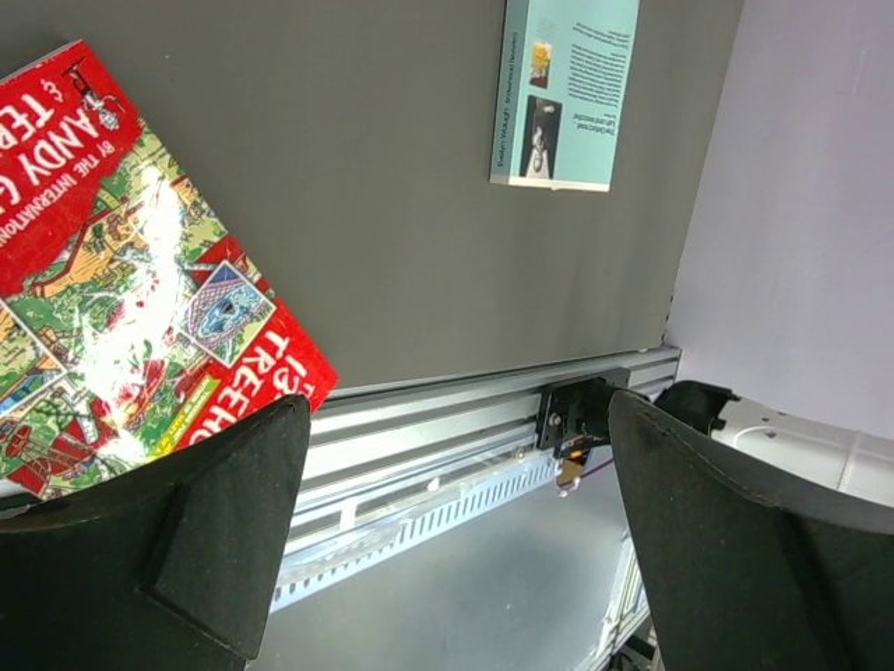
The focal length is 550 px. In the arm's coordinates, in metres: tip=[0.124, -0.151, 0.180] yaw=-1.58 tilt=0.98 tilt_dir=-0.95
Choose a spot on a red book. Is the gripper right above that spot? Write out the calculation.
Red book: at (147, 336)
Spot straight below the gripper: (197, 303)
Gap right in the image: about -0.024 m
Gap up in the image: about -0.009 m
Image right, in the arm's axes = (cos(yaw), sin(yaw)) = (cos(-1.58), sin(-1.58)) = (-0.009, -1.000)
Image up, in the arm's axes = (-sin(yaw), cos(yaw)) = (1.000, -0.009)
Move = gap right * image right + gap up * image up = -0.024 * (-0.009, -1.000) + (-0.009) * (1.000, -0.009) = (-0.009, 0.024) m
Target = tip + move = (0.124, -0.151) + (-0.009, 0.024) = (0.115, -0.127) m
Distance to move = sqrt((-0.009)^2 + 0.024^2) = 0.026 m
Lined up (within 0.02 m)? 0.026 >= 0.02, so no
